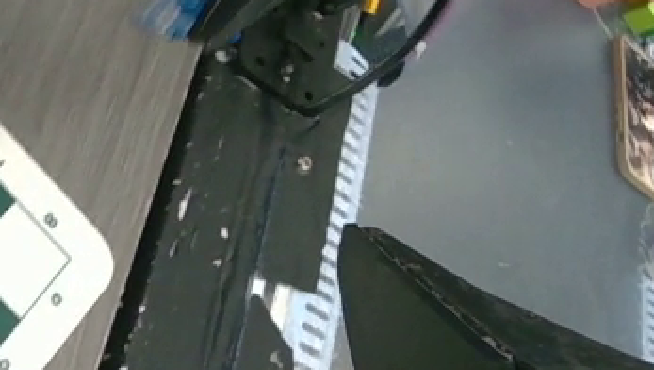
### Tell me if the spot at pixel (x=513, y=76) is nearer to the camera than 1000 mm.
Yes.

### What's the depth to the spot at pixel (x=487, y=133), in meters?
0.640 m.

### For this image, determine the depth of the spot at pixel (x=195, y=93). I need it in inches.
17.5 in.

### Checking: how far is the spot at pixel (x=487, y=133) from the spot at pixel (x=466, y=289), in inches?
21.3 in.

